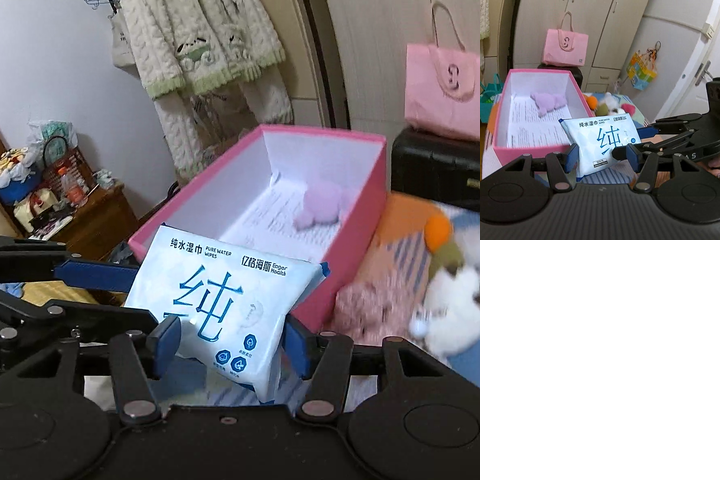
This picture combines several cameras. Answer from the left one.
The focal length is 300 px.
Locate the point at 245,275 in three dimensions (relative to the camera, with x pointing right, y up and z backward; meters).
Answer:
(0.003, -0.019, -0.159)

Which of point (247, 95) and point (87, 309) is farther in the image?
point (247, 95)

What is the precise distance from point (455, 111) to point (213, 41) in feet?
2.597

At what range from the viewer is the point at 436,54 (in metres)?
0.617

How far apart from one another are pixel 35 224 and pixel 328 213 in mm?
1128

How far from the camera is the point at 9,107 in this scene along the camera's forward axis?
0.958m

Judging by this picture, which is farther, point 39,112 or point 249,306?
point 39,112

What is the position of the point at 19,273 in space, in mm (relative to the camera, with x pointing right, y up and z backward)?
(-142, -20, -156)

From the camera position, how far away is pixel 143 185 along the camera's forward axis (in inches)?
63.12

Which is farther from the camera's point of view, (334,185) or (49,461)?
(334,185)

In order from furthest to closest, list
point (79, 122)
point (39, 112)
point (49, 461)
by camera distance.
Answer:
point (79, 122), point (39, 112), point (49, 461)

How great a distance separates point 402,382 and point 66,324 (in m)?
0.125

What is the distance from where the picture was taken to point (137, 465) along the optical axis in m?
0.037

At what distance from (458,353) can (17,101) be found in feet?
5.260

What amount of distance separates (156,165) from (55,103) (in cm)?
68.1

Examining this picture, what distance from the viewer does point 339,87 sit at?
1074 mm

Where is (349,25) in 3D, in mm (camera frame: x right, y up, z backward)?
(370, 711, -766)

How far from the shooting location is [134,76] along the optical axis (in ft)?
4.373

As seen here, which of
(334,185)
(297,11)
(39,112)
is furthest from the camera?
(39,112)

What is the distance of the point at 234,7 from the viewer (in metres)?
0.871

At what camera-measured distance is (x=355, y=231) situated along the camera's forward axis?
0.973 ft

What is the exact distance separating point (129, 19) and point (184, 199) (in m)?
0.786

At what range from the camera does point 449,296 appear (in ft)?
0.706
